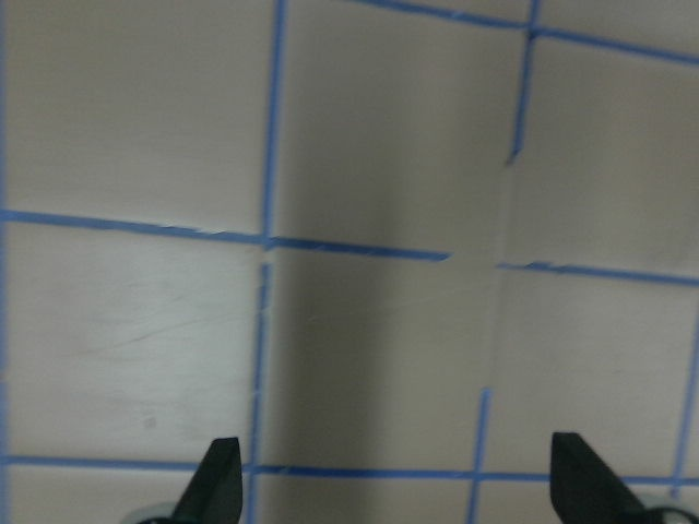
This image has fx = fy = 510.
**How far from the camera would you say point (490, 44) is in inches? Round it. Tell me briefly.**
I'd say 19 inches.

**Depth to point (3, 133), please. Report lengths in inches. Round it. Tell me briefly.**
It's about 18 inches away.

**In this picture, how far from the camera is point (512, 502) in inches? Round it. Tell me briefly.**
22 inches or so.

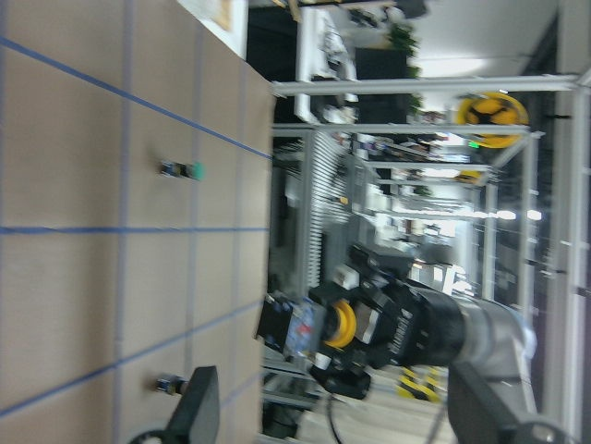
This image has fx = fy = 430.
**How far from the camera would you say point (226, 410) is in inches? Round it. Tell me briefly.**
I'd say 44 inches.

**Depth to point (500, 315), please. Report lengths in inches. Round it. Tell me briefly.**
It's about 18 inches away.

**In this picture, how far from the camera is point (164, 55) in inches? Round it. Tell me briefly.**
32 inches or so.

